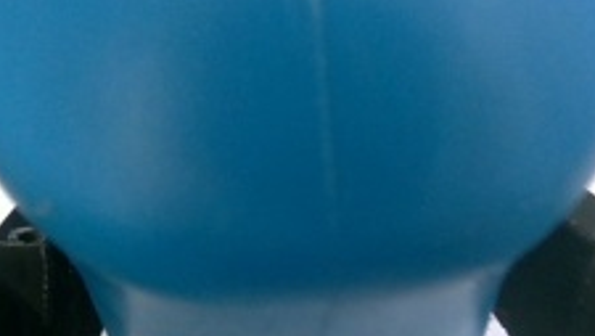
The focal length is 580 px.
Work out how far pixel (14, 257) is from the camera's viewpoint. 0.07 metres
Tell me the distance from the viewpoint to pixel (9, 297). 0.07 metres
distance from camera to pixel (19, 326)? 0.07 metres
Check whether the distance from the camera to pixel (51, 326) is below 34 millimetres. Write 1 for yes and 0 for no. 0
